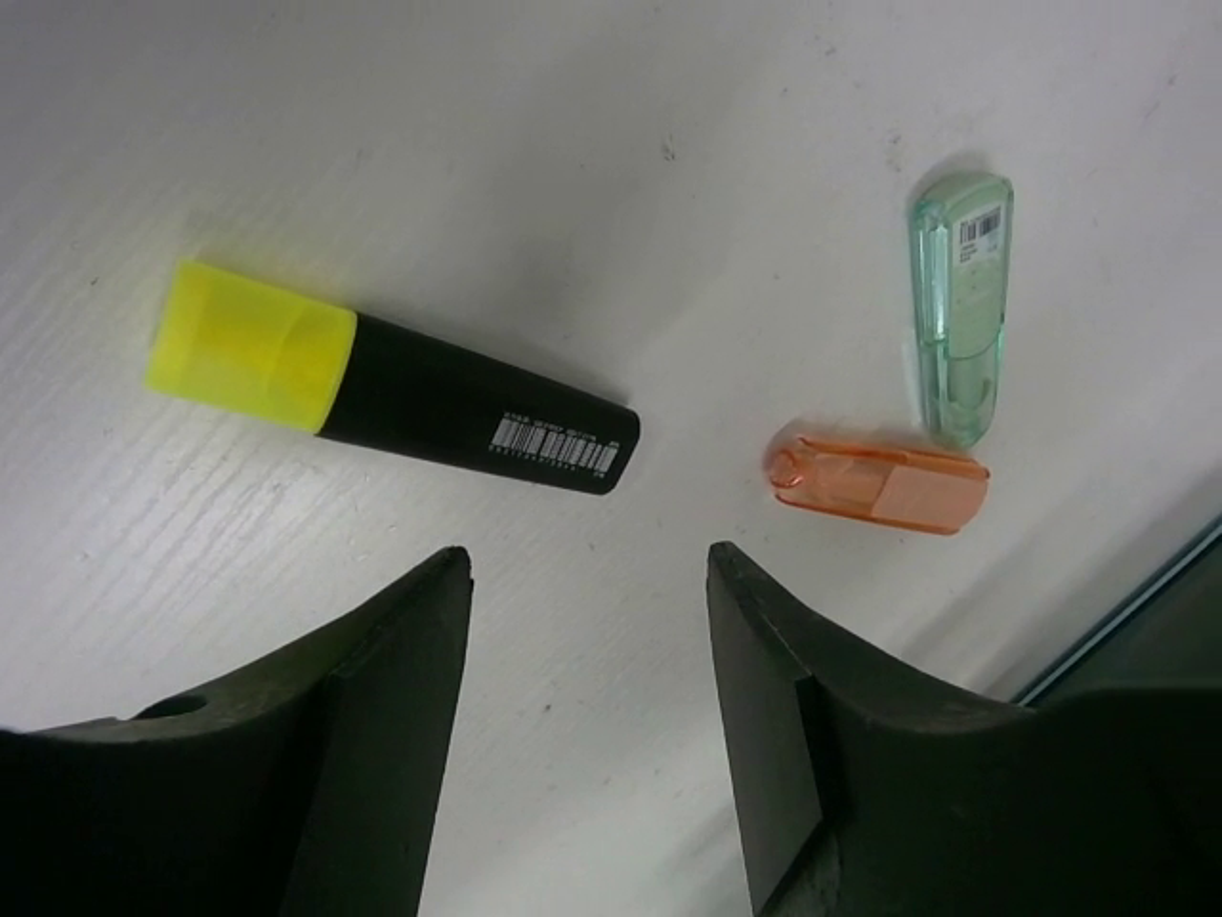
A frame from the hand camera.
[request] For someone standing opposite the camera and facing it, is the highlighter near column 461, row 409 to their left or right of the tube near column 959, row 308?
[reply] right
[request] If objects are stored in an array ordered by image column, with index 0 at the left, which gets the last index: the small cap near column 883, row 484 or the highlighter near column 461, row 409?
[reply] the small cap
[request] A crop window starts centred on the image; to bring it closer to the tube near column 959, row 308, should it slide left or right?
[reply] right
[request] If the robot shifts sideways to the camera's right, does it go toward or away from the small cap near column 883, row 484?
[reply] toward
